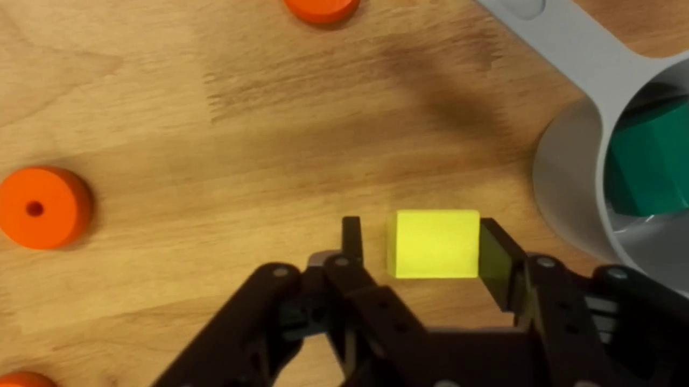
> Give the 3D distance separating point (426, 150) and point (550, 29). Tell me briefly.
Estimated: 73 millimetres.
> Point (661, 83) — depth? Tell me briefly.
Depth: 156 millimetres.
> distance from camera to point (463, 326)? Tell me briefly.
That's 191 millimetres.
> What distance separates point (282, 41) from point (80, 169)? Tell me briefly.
roughly 108 millimetres
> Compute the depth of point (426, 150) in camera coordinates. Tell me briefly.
About 184 millimetres from the camera.
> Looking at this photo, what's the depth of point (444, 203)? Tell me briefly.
Point (444, 203) sits about 186 millimetres away.
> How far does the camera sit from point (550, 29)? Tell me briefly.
124 millimetres, roughly.
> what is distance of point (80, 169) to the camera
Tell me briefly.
The depth is 179 millimetres.
